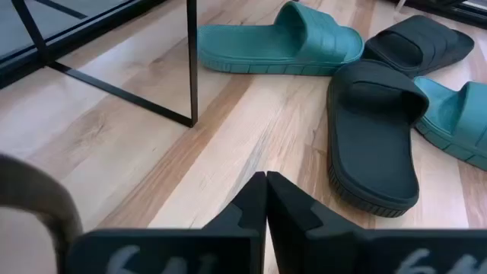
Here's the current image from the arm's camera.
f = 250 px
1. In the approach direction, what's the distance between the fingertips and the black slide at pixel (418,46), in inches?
11.3
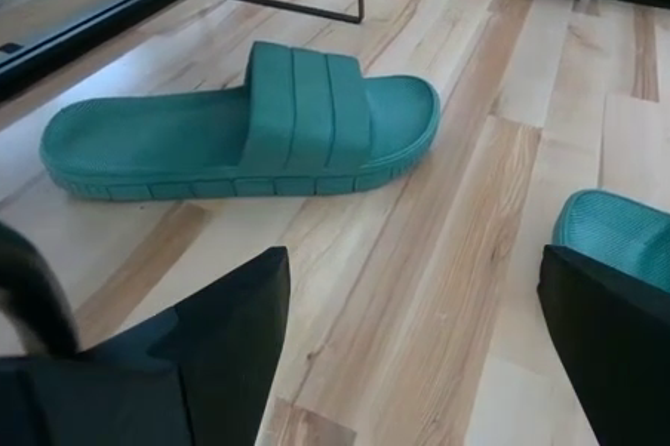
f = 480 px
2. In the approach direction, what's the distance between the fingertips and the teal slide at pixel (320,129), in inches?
7.2
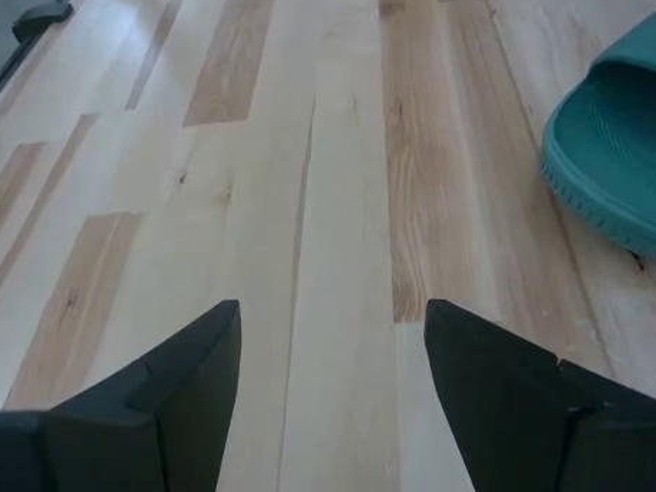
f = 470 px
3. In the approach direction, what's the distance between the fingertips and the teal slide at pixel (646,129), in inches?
4.6
